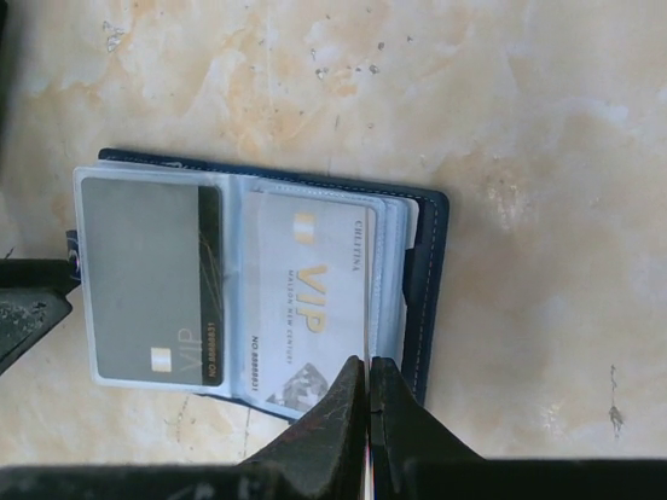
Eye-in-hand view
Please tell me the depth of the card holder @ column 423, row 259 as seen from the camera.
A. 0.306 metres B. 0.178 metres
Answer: B
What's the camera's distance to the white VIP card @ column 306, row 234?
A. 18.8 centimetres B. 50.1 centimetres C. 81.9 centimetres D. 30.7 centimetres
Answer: A
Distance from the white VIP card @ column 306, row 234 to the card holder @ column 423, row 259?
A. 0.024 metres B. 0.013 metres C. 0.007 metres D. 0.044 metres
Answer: D
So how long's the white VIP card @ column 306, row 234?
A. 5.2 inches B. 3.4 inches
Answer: B
